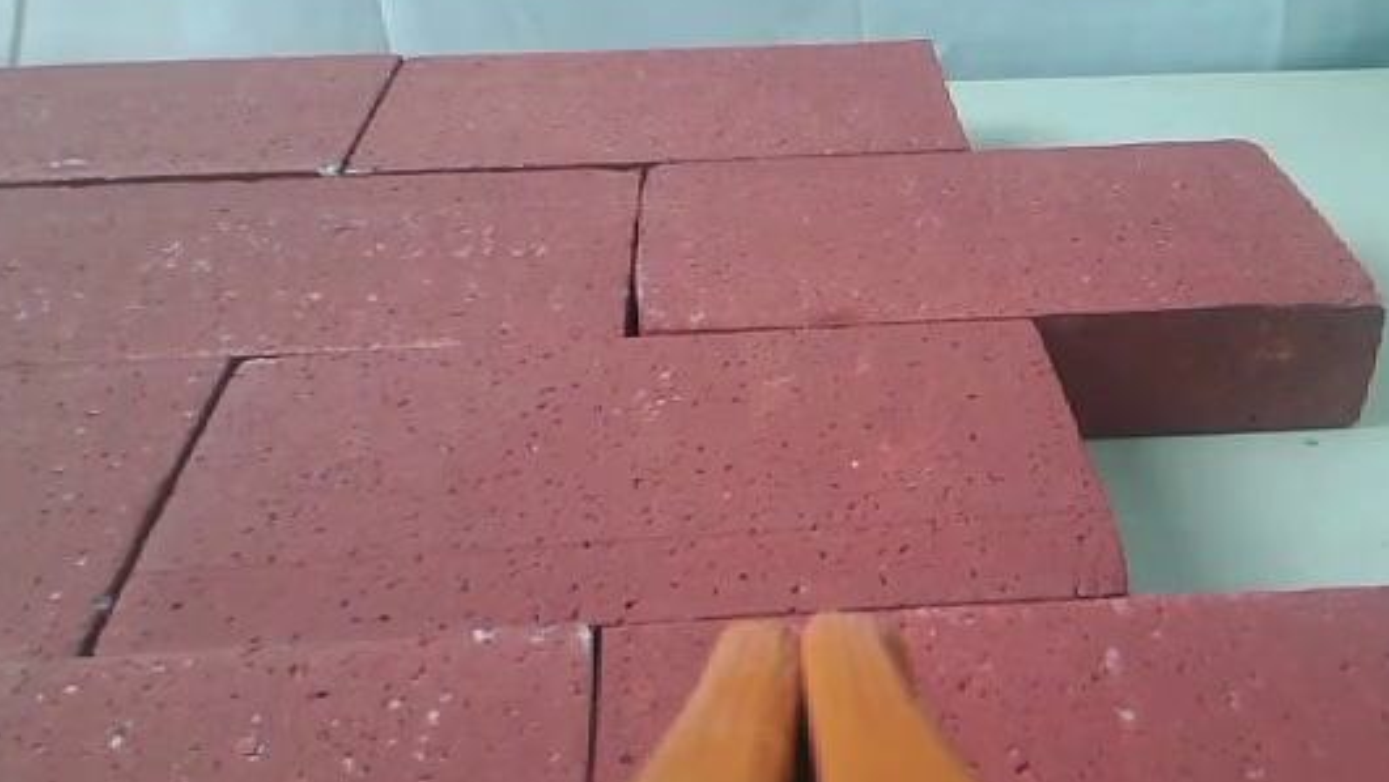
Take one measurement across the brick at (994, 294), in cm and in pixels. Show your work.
Physical span: about 22.9 cm
Edges: (639, 308), (1368, 281)
Span in the image = sqrt((1368 - 639)^2 + (308 - 281)^2) = 729 px
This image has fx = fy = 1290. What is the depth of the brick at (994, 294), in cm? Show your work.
Distance from the camera = focal length * physical span / span in the image = 1290 * 22.9 / 729 = 40.5 cm
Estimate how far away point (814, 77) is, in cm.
55.2
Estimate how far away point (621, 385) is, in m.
0.367
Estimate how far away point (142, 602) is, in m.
0.300
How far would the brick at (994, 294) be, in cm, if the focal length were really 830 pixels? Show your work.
Distance from the camera = focal length * physical span / span in the image = 830 * 22.9 / 729 = 26.1 cm
